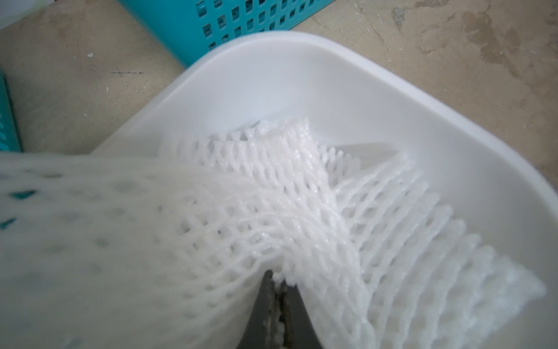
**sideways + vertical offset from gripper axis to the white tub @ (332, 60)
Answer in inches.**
Right by 1.0 inches, up by 3.6 inches

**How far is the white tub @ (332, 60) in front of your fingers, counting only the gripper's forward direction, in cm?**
About 4.0 centimeters

